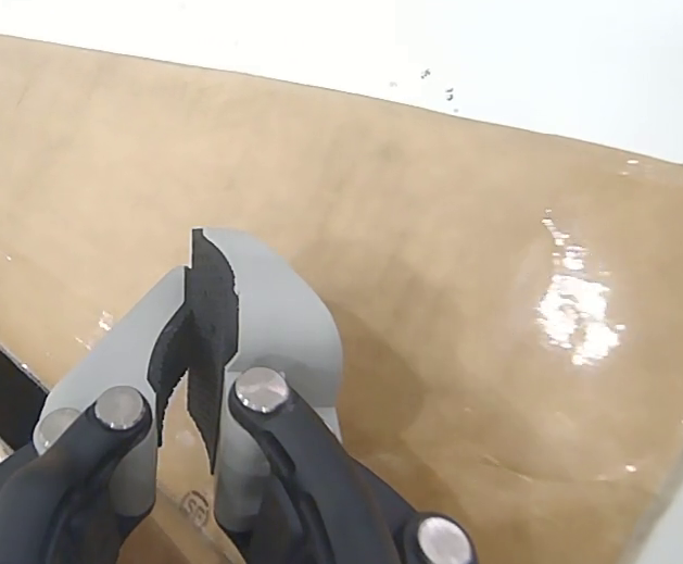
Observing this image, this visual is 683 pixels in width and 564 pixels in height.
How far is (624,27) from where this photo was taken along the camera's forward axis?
280 millimetres

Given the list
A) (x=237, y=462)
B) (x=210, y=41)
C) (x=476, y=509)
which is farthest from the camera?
(x=210, y=41)

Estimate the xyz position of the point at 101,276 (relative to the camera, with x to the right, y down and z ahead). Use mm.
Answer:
(-76, -2, 154)

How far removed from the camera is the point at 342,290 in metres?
0.13

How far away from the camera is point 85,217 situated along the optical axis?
0.537 ft

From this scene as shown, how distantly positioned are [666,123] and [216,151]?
217 mm

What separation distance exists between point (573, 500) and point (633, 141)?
0.21 meters

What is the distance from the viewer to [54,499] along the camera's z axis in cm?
6.4

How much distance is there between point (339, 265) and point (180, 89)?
0.08 metres

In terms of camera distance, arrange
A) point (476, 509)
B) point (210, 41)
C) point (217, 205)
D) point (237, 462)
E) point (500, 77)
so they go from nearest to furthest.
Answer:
point (237, 462)
point (476, 509)
point (217, 205)
point (500, 77)
point (210, 41)

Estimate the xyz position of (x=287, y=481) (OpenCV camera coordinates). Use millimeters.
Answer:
(-8, 29, 77)

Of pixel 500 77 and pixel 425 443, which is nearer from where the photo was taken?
pixel 425 443

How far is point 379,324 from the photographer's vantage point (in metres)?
0.12

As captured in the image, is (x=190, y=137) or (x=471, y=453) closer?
(x=471, y=453)

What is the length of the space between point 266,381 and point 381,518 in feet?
0.09

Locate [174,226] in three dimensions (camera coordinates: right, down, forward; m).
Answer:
(-0.049, -0.017, 0.148)

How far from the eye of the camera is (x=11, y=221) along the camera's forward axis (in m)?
0.18

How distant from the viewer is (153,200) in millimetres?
154

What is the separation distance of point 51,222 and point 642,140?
260 millimetres

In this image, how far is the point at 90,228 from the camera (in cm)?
16.1

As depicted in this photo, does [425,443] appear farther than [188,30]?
No

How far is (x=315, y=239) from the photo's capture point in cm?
13.1

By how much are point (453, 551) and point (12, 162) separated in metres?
0.20
